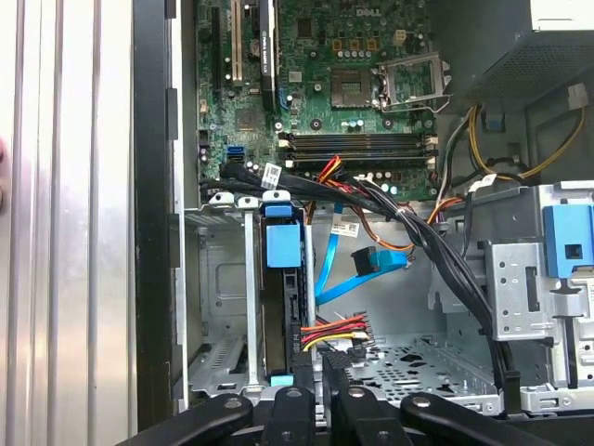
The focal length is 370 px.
> dist the surface at column 111, row 386 to the surface at column 82, row 322? Give it in mm.
72 millimeters
> I want to know how far the surface at column 82, row 322 is from the camera. Give it in mm.
378 millimeters
> the depth at the surface at column 562, row 386? Give it in mm.
231 millimeters
> What is the depth value of the surface at column 111, row 386? Give it in mm.
375 millimeters
> depth from camera for the surface at column 401, row 98
Give it in mm.
382 millimeters
